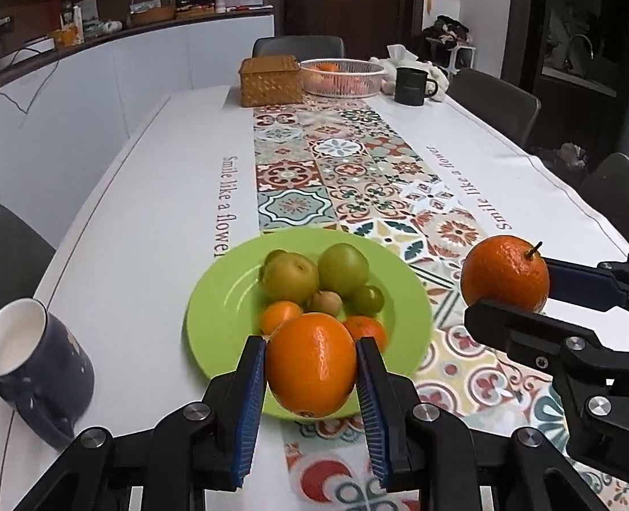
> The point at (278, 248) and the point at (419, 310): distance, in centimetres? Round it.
16 centimetres.
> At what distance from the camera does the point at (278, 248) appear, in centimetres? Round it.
37 centimetres.
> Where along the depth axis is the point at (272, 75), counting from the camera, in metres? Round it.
0.78 metres.
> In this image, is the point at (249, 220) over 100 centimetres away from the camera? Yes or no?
No.
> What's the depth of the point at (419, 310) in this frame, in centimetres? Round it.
31 centimetres.
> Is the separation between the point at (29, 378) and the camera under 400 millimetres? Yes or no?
Yes.
